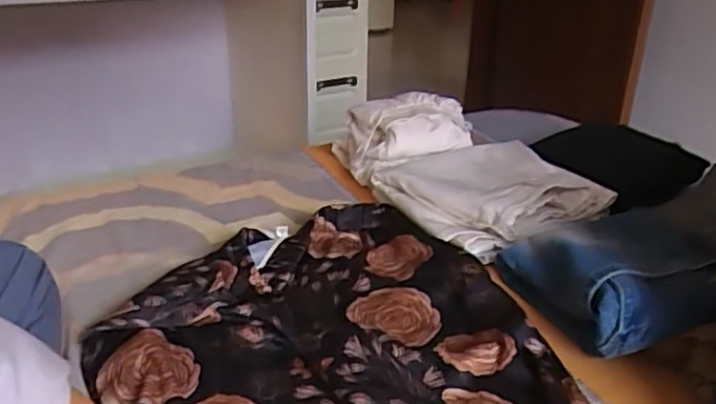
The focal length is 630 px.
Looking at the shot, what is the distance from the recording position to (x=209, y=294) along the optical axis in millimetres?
707

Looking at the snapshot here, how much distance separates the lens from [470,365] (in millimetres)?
646

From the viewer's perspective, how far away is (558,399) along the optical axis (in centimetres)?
60.1

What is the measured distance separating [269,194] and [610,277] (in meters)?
0.537

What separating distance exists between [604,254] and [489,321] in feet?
0.520

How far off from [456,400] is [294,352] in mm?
173

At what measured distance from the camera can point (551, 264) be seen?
2.442 ft

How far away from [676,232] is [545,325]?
0.788 ft

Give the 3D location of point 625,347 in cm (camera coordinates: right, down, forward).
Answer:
(26.8, 14.6, 63.2)

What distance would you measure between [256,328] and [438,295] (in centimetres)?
21.8

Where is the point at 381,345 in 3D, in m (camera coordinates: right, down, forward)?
(0.023, 0.143, 0.627)

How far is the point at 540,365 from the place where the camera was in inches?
25.90

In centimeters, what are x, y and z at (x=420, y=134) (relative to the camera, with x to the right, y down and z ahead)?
(10.0, -10.8, 101.4)

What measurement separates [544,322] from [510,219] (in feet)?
0.510

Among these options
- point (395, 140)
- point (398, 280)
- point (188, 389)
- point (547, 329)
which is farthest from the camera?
point (395, 140)

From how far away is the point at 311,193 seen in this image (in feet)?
3.338

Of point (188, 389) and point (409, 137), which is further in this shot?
point (409, 137)

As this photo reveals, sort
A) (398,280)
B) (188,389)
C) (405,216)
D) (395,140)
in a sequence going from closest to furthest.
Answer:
(188,389)
(398,280)
(405,216)
(395,140)

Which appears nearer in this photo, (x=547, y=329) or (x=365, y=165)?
(x=547, y=329)

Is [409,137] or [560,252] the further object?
[409,137]

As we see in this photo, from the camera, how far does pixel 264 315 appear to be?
69.4 cm

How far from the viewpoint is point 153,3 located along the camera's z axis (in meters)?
1.562

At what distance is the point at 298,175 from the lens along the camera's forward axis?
1.075 m
